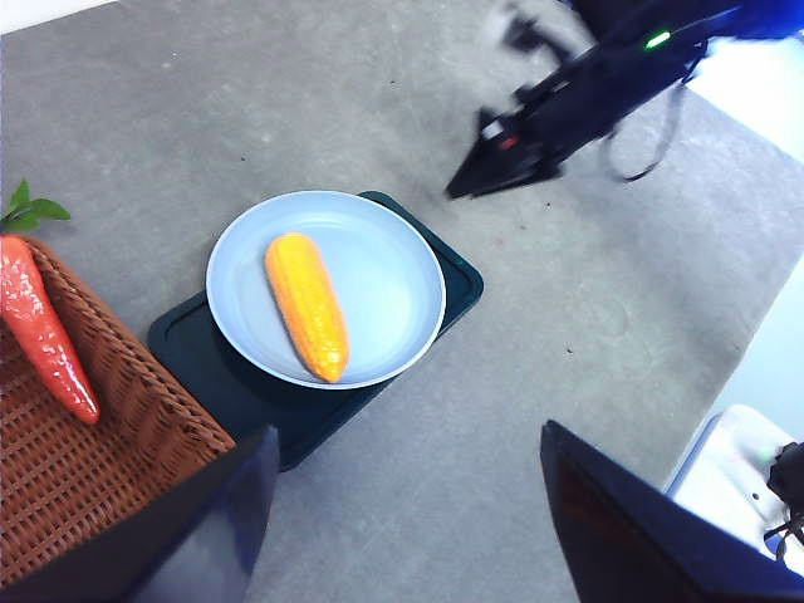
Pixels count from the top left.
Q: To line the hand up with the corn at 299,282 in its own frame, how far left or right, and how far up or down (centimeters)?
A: 9.4 cm to the left, 7.9 cm down
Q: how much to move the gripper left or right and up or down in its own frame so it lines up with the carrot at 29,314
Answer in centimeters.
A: 25.9 cm to the left, 7.2 cm down
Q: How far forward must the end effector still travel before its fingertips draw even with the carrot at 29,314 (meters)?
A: 0.255 m
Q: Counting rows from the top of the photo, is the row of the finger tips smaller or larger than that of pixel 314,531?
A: smaller
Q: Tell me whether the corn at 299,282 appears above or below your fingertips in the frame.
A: above
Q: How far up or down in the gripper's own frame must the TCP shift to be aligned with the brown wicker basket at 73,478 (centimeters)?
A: 17.3 cm down
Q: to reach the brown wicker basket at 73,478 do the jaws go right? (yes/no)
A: no
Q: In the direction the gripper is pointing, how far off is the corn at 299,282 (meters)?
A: 0.345 m
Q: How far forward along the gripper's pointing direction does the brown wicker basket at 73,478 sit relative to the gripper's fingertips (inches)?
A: 8.3 in
